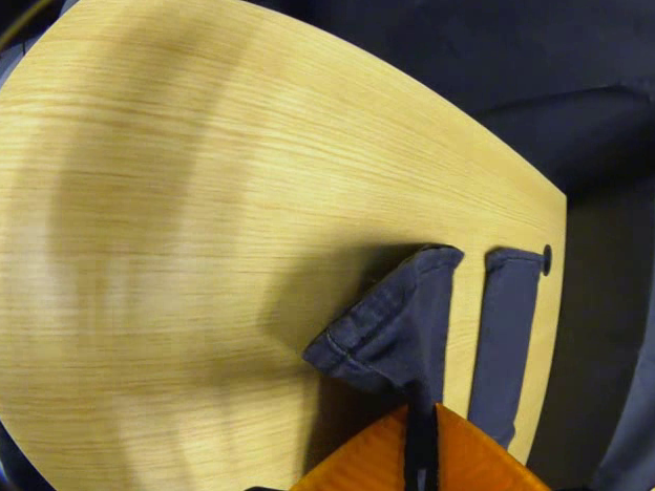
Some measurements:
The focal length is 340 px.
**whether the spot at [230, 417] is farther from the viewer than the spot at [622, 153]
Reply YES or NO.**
NO.

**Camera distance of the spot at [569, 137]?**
47.8 cm.

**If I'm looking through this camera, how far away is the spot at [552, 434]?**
47.1 cm.

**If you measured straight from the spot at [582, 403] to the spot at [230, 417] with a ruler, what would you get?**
63.9 cm.

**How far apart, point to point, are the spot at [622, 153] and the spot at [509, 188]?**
31.8 cm.

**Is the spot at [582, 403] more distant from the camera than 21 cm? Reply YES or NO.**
YES.

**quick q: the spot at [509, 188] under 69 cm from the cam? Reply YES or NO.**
YES.

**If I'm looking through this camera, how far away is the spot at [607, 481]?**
33.4 cm.

